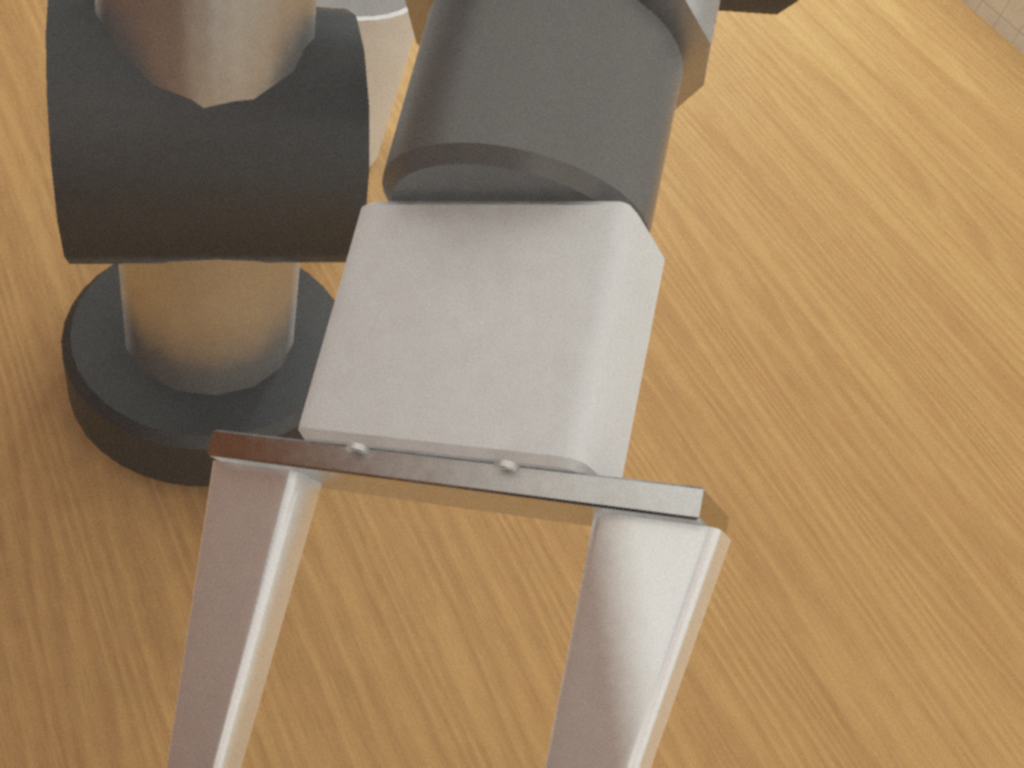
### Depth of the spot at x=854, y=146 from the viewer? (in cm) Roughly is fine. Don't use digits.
seventy-four centimetres

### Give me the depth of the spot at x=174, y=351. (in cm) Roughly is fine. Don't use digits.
forty-three centimetres

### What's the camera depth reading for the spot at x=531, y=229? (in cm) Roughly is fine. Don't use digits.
twenty-two centimetres

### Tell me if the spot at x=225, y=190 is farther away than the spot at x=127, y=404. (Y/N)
N

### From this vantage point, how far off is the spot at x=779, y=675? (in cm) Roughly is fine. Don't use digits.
forty-seven centimetres

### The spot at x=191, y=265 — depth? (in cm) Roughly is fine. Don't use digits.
forty centimetres

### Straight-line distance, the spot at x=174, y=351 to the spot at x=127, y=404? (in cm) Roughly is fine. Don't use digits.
three centimetres

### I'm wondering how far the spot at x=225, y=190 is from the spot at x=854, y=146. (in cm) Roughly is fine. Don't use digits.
fifty-one centimetres

